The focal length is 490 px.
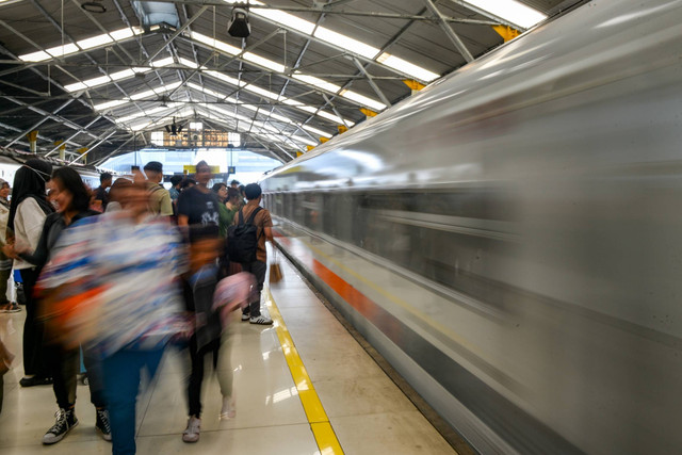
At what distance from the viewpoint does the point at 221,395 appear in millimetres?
3898

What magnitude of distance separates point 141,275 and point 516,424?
1.82m

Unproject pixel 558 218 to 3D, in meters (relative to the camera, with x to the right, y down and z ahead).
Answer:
(0.81, -0.03, 1.82)

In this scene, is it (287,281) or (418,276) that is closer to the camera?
(418,276)

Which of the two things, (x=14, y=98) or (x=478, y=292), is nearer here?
(x=478, y=292)

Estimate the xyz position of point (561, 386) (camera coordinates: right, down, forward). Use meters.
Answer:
(0.80, 0.58, 1.79)

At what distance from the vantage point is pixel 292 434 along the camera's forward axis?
325cm

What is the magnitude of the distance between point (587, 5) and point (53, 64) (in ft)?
60.9

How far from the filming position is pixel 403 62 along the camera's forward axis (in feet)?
42.4

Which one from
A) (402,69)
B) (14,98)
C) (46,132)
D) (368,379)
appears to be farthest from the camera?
(46,132)

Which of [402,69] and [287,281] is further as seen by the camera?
[402,69]

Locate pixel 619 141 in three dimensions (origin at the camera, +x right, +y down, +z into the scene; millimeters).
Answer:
(897, -278, 1583)

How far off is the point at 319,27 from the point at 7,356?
38.7 feet

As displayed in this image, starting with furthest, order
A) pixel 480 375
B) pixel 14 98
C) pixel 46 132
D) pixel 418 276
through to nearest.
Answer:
pixel 46 132
pixel 14 98
pixel 418 276
pixel 480 375

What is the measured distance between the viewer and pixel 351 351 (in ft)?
16.3

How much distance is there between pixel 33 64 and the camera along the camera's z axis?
581 inches

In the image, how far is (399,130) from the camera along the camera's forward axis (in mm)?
3709

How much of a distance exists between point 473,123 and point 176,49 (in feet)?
68.5

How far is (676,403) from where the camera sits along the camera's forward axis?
1378mm

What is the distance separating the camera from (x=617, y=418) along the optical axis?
156cm

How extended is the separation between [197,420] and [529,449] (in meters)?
2.07

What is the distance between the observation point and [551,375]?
185 centimetres

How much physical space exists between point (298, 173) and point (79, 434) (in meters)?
6.57
